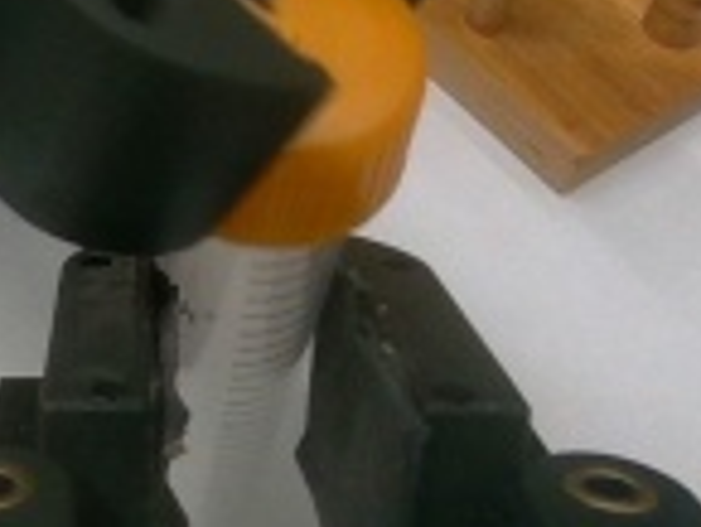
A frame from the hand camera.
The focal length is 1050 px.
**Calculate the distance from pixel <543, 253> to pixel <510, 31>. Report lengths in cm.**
5.9 centimetres

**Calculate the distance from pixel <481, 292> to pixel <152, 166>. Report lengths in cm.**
19.1 centimetres

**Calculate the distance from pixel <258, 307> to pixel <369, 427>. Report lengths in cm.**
1.3 centimetres

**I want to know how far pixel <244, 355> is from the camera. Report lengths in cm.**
9.0 centimetres

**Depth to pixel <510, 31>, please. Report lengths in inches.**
10.9 inches

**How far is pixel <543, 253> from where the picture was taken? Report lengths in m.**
0.259 metres

